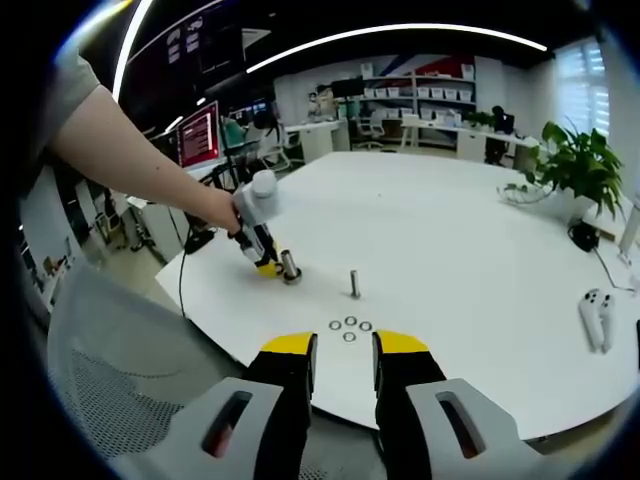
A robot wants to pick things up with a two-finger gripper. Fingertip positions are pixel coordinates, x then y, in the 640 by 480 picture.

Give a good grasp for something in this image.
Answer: [[278, 276], [299, 255]]

